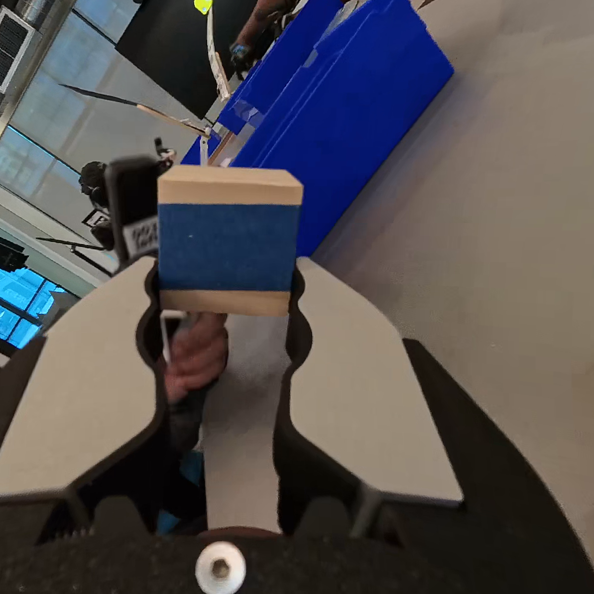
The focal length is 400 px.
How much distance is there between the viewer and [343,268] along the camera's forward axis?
367 millimetres

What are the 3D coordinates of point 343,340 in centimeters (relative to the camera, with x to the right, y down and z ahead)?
(0.9, 1.0, 9.5)

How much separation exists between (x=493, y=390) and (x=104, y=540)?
0.611 ft

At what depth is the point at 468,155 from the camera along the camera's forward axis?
322 millimetres

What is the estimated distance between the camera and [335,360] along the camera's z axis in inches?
3.50

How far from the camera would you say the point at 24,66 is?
144.35 inches

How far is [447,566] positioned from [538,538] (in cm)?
1.5

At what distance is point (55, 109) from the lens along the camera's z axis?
4.251 meters

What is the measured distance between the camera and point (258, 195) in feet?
0.358

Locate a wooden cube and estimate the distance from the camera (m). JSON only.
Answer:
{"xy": [229, 243], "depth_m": 0.112}

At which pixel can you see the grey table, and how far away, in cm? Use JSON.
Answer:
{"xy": [549, 228], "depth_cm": 22.9}

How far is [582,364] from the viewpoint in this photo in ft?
0.588

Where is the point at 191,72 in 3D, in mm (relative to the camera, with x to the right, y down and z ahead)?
(-974, -2032, 3482)

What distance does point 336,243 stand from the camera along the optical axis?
15.98 inches

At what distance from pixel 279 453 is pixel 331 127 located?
36.6 centimetres
